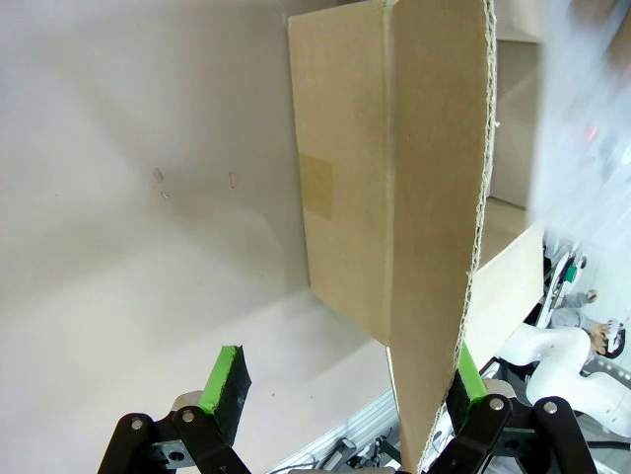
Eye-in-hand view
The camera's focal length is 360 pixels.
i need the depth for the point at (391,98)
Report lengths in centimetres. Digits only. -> 17.2
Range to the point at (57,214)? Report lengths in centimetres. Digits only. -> 18.8
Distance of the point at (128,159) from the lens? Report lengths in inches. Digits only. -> 8.1
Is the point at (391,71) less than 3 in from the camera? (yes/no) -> no
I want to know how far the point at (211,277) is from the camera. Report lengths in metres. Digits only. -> 0.277
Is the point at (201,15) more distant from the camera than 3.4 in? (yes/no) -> yes
